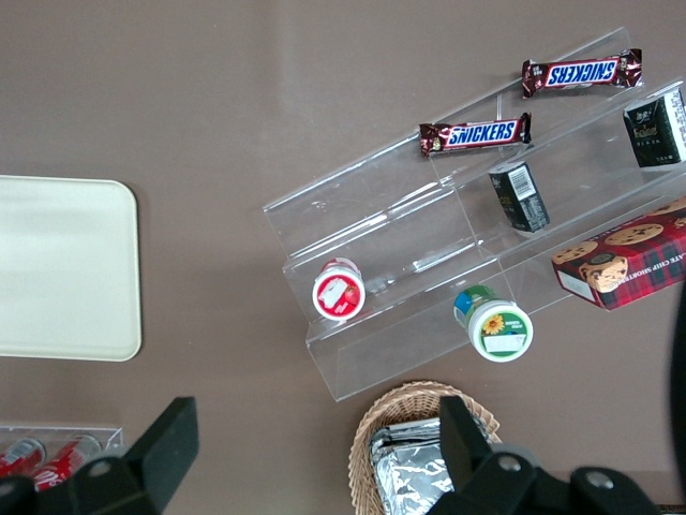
- the spot at pixel (255, 433) z-depth (mm): 631
- the spot at pixel (549, 254) compared to the spot at pixel (300, 453), nearer: spot at pixel (549, 254)
- depth reading for the spot at pixel (398, 307) (mm): 588
- closer to viewer the spot at pixel (210, 451) vs the spot at pixel (525, 282): spot at pixel (525, 282)
- the spot at pixel (403, 175) z-depth (mm): 560
- estimated 3D distance, the spot at pixel (210, 451) to the spot at pixel (300, 453) (mm): 135
